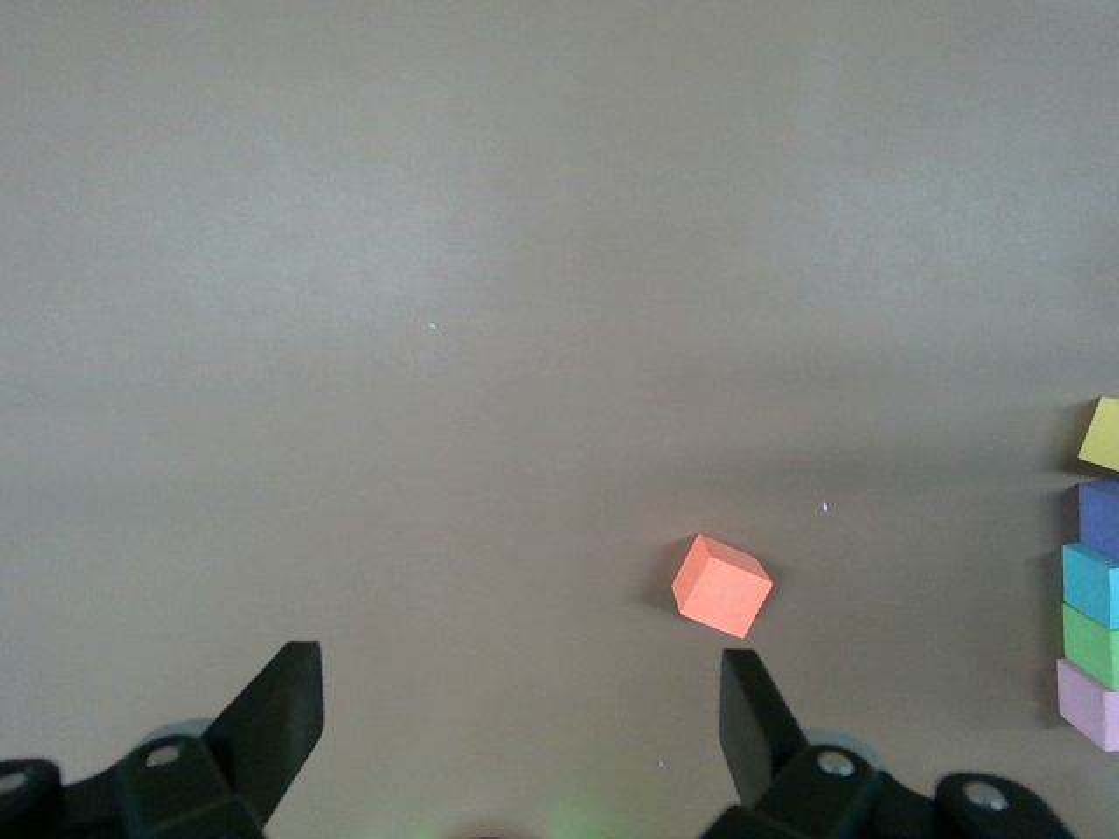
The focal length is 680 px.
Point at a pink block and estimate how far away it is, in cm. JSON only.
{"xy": [721, 586], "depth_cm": 59.5}
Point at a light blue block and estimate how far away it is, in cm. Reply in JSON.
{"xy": [1090, 568], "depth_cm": 61.3}
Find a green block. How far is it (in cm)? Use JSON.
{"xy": [1090, 642], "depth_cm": 62.8}
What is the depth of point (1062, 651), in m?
0.664
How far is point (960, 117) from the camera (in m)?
0.570
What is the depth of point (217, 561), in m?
0.661
